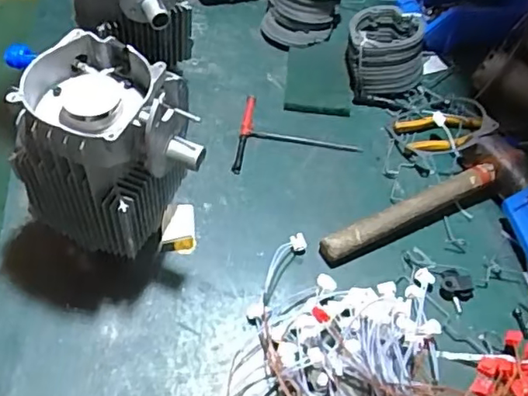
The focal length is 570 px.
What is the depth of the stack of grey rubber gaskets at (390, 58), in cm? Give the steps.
Edge pixels: (385, 5), (385, 96)
True span ≈ 12.8 cm
Span in pixels = 96 - 5 = 91 px
Depth = focal length × true span / span in pixels = 570 × 12.8 / 91 = 80.2 cm
